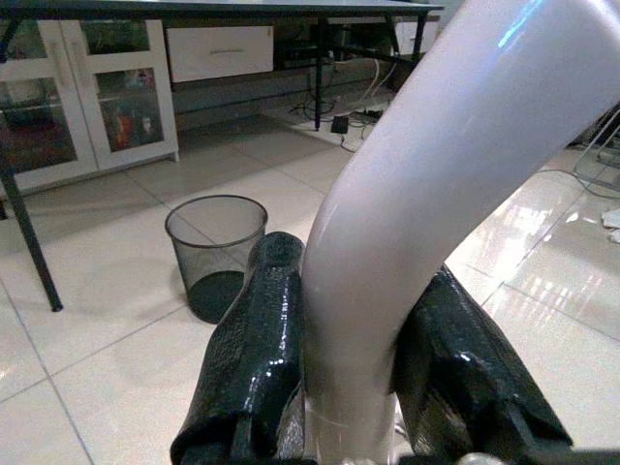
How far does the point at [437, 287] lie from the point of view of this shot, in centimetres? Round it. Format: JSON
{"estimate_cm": 7}
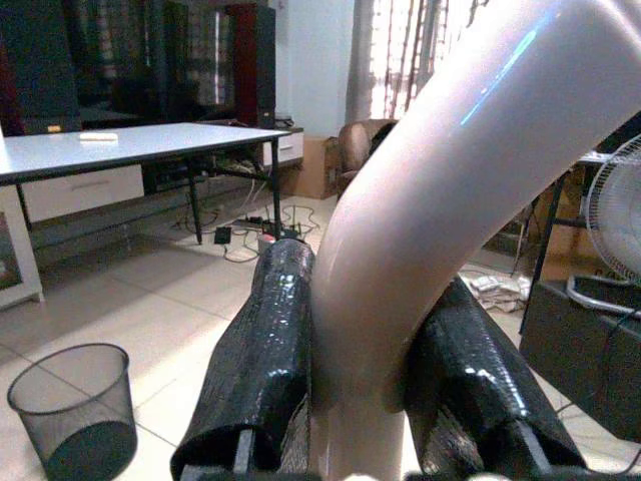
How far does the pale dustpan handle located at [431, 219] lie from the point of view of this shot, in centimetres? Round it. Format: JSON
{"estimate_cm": 6}
